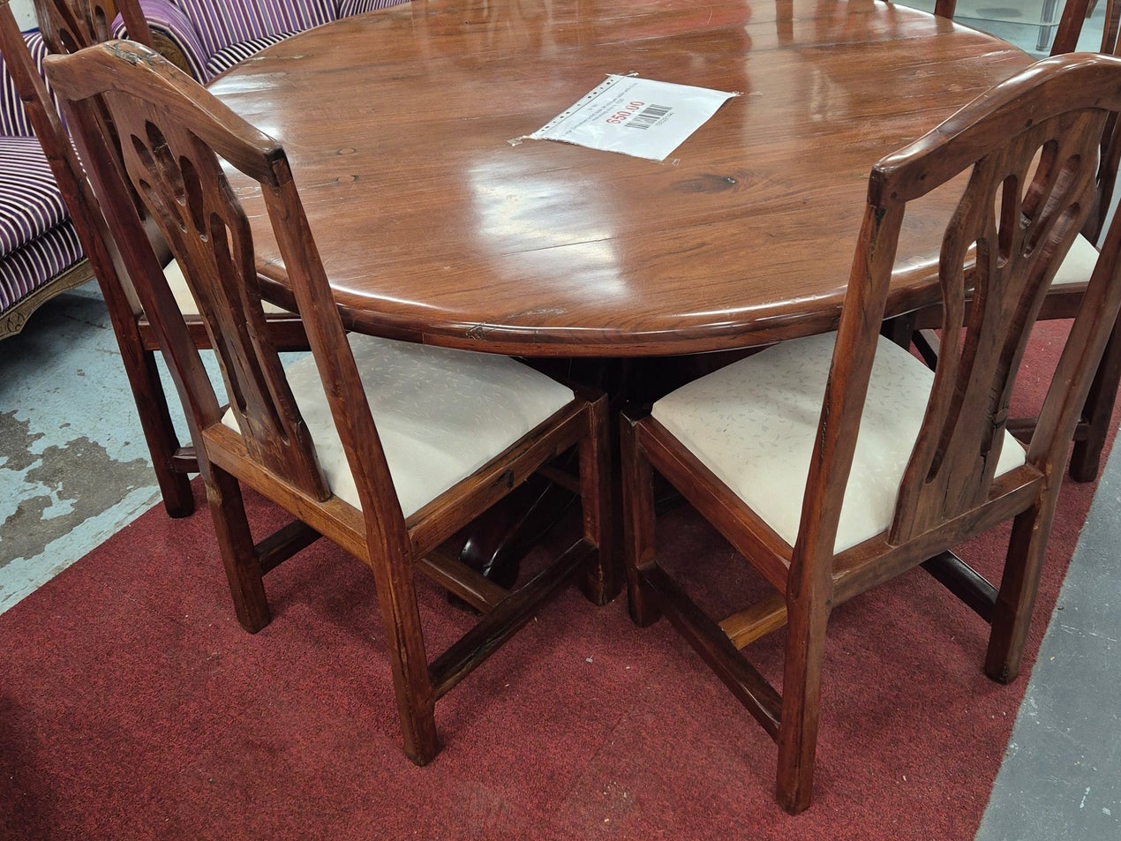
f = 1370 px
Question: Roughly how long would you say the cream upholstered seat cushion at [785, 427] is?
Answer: About 0.47 metres

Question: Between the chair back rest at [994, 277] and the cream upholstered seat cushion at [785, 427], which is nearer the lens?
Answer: The chair back rest

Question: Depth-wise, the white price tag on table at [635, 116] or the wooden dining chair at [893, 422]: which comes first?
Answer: The wooden dining chair

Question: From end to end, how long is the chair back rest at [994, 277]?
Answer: About 0.63 metres

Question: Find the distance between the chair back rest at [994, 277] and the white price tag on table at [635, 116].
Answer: About 0.72 metres

